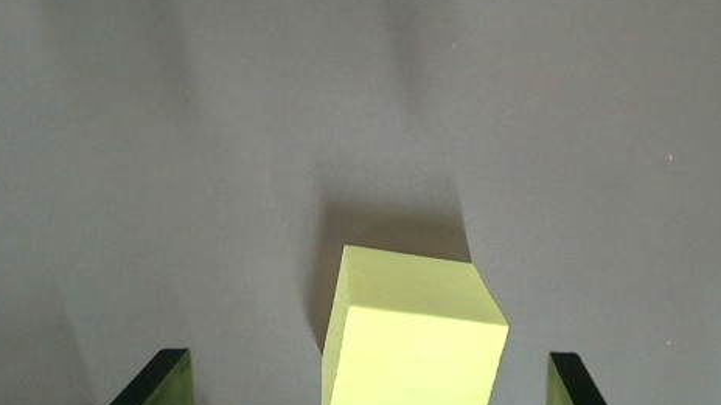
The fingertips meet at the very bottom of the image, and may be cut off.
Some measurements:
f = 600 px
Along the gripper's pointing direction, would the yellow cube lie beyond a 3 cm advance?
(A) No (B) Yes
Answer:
(B) Yes
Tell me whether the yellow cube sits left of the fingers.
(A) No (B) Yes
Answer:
(A) No
